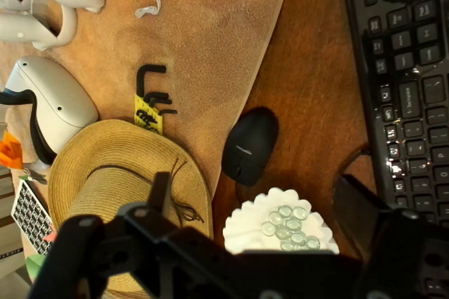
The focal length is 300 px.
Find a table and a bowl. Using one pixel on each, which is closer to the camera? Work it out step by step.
Table: at (311, 104), depth ≈ 35.2 cm
Bowl: at (244, 226), depth ≈ 41.5 cm
Comparison: 35.2 < 41.5
Answer: table
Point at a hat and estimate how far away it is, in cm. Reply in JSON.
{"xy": [112, 190], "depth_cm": 41.8}
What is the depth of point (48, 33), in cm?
48.9
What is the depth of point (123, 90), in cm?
49.1
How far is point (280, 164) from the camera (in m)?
0.393
